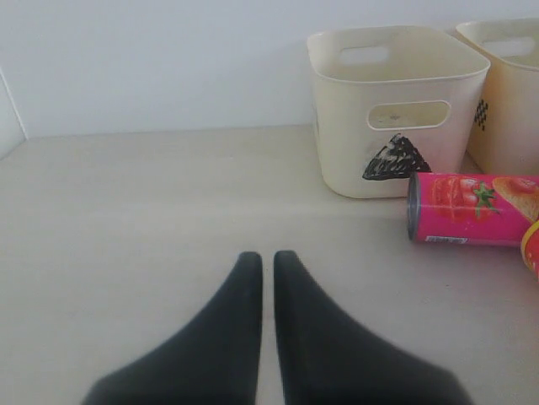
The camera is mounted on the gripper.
For alignment with the circle bin at (x=397, y=89), is a rightward move of the end effector required? True or false? true
Teleop check — nudging the hand 700 millimetres forward, would it still be short of the circle bin at (x=397, y=89)? True or false? false
